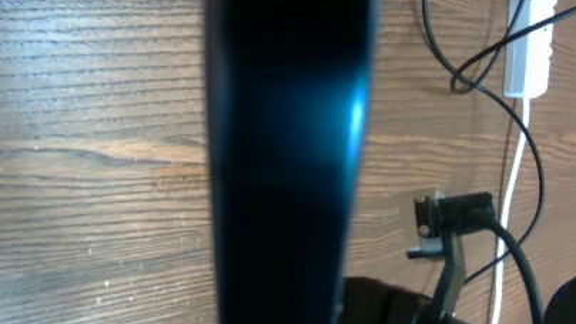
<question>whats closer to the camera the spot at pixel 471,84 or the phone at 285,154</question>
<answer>The phone at 285,154.</answer>
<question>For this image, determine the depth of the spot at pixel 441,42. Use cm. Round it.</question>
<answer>45 centimetres.</answer>
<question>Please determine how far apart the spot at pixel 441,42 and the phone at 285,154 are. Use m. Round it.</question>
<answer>0.45 metres.</answer>
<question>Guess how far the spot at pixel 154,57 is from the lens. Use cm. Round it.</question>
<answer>27 centimetres.</answer>
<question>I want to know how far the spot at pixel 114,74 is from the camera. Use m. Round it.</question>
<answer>0.25 metres.</answer>
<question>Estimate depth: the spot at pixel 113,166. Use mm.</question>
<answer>256 millimetres.</answer>
